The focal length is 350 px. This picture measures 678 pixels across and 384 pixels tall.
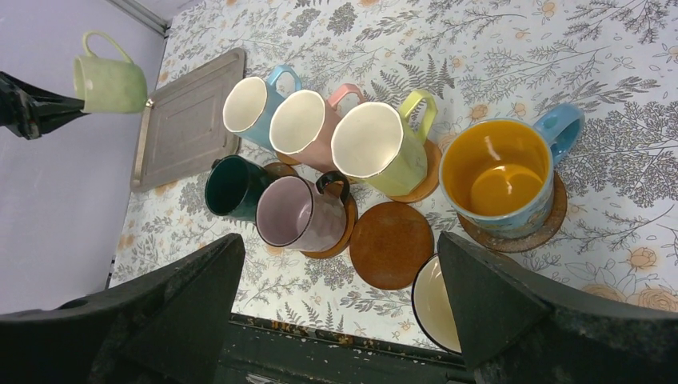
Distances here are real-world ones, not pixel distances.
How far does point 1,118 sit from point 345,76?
50.6 cm

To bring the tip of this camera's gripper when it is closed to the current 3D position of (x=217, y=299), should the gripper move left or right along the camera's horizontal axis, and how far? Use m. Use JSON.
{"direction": "left", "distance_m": 0.043}

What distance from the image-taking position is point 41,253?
0.720m

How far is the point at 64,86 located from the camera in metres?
0.768

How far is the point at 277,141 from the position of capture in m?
0.422

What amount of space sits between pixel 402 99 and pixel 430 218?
0.574ft

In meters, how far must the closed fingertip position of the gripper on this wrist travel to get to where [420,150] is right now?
0.251

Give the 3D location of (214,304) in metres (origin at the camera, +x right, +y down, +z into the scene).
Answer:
(-0.043, 0.037, 0.117)

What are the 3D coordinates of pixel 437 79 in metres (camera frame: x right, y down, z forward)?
(0.128, -0.156, 0.463)

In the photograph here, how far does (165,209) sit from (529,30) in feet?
2.302

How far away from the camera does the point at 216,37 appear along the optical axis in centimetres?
77.4

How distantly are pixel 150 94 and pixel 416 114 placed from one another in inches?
29.19

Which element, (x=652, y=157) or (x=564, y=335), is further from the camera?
(x=652, y=157)

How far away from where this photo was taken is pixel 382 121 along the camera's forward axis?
1.173 feet

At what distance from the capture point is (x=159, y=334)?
8.3 centimetres

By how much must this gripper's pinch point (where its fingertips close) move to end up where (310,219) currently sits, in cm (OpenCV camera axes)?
(-3.5, 0.8, 24.2)

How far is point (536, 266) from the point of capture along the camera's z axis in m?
0.352

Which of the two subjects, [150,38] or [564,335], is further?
[150,38]

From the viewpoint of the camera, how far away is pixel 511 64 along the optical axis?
41.7 cm

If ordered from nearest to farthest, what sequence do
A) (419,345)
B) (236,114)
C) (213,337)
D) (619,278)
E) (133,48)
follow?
(213,337), (619,278), (419,345), (236,114), (133,48)

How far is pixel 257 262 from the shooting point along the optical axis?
547 mm

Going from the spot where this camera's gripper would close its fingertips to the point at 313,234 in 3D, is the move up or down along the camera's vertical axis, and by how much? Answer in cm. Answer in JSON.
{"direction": "down", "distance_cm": 2.6}

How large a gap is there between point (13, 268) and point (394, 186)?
791 mm

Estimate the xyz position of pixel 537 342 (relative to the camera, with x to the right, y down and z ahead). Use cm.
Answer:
(4.2, 3.2, 7.4)

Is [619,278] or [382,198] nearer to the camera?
[619,278]

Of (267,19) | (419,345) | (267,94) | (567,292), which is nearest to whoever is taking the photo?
(567,292)

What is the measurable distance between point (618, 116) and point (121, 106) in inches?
27.08
